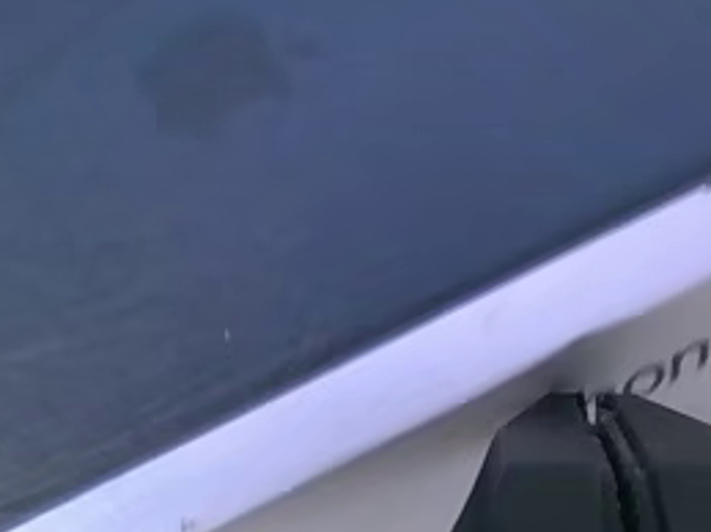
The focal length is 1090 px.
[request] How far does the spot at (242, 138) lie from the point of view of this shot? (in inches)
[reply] About 4.1in.
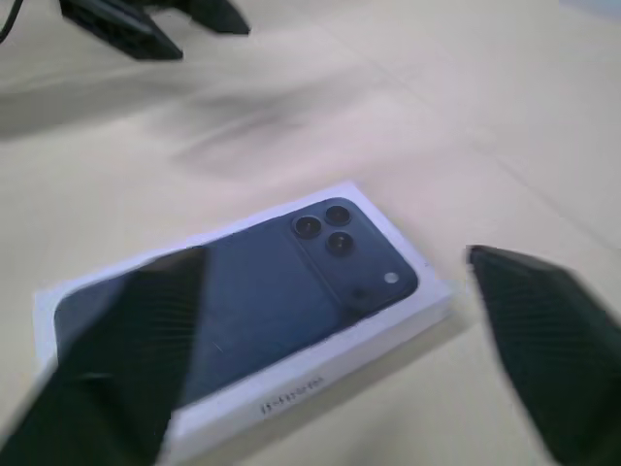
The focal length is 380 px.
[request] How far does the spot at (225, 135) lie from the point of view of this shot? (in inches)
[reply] About 12.1in.
